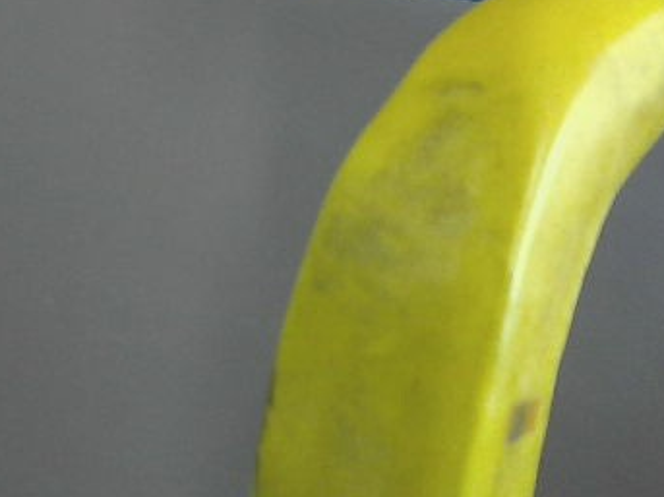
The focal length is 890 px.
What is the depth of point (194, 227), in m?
0.403
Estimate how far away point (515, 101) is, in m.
0.120
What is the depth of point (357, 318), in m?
0.115
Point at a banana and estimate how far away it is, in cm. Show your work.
Position in the image: (469, 200)
Endpoints: (318, 223), (563, 338)
Span in the image = sqrt((563 - 318)^2 + (338 - 223)^2) = 271 px
True span: about 3.5 cm
Distance from the camera = focal length * true span / span in the image = 890 * 3.5 / 271 = 11.5 cm
